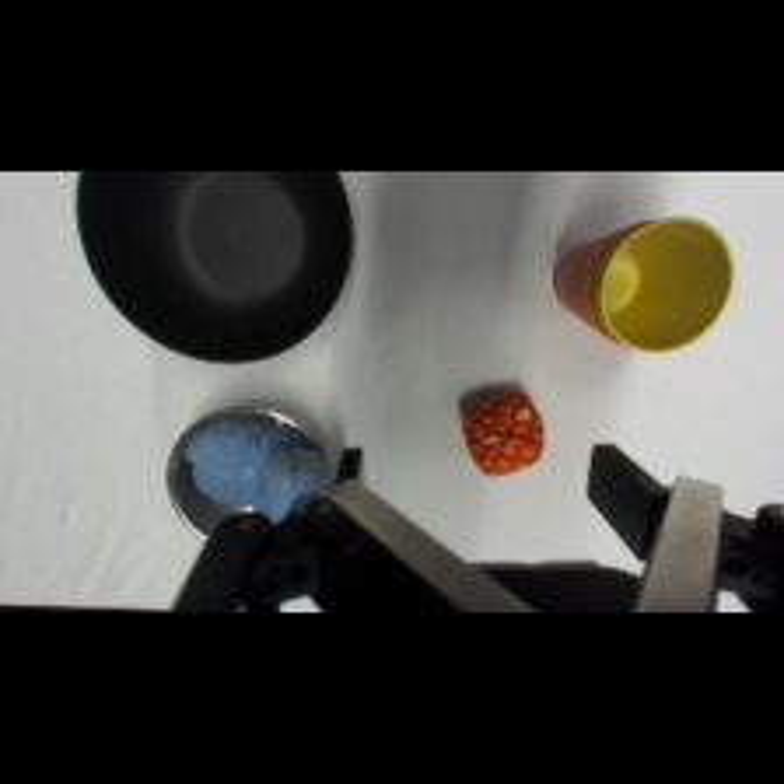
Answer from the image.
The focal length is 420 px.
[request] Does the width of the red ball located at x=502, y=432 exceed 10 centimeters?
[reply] No
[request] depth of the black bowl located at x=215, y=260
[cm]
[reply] 33.3 centimeters
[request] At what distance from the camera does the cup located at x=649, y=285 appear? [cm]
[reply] 31.4 centimeters
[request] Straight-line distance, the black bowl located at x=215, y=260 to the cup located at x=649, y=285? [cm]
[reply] 33.1 centimeters
